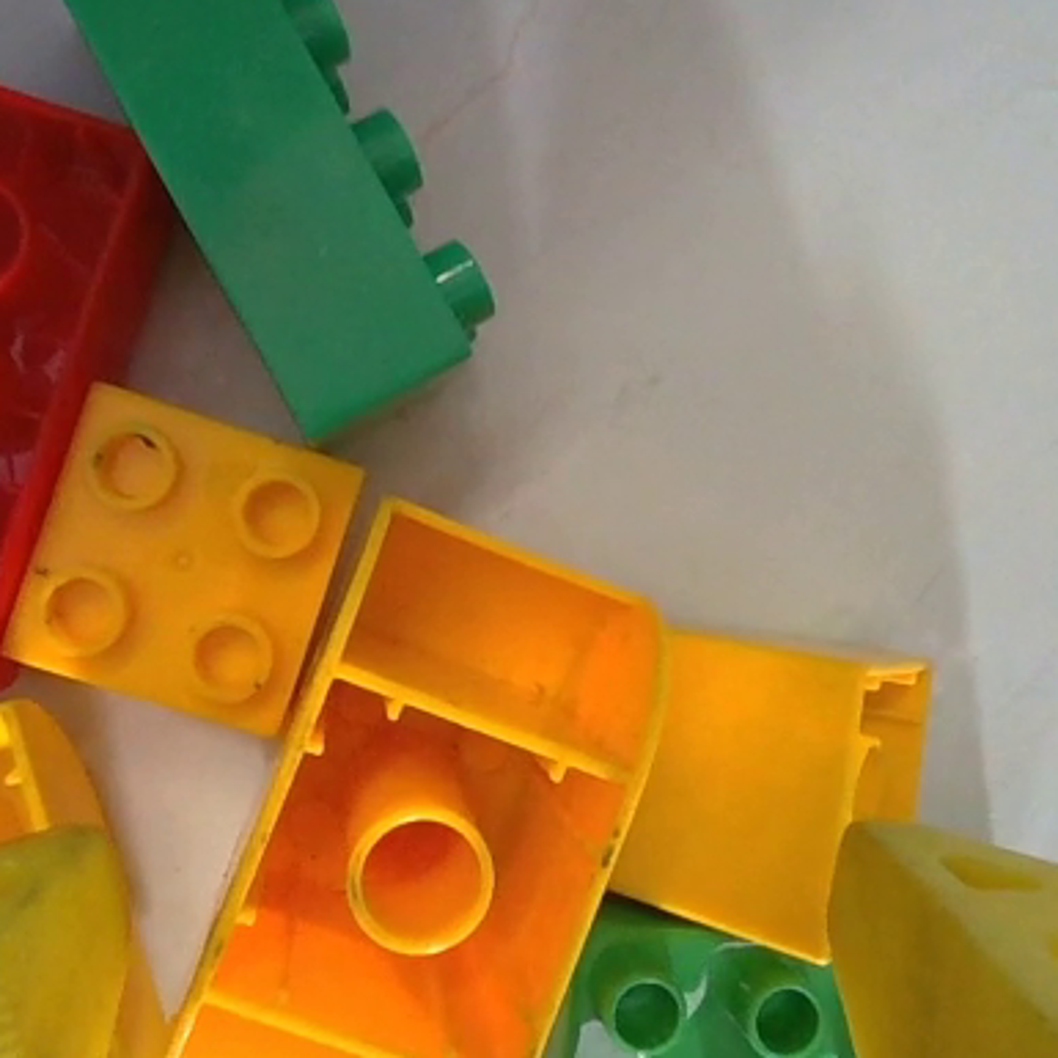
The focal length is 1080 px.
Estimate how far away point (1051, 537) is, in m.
0.148
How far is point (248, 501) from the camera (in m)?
0.117
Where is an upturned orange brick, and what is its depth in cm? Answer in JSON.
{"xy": [419, 867], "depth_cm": 10.1}
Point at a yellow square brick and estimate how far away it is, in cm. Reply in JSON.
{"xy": [188, 548], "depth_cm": 11.6}
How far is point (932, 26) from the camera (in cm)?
14.8
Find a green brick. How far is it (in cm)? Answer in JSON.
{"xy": [693, 1042], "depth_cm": 12.1}
